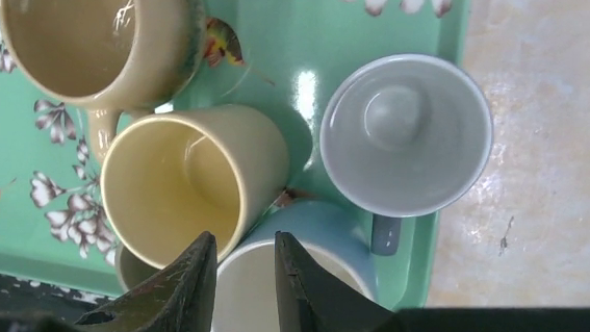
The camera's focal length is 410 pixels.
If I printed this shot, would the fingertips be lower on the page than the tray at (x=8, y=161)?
Yes.
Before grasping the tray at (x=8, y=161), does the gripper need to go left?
Yes.
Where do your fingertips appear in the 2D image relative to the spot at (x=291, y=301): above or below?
Above.
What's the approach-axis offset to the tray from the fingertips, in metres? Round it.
0.16 m.
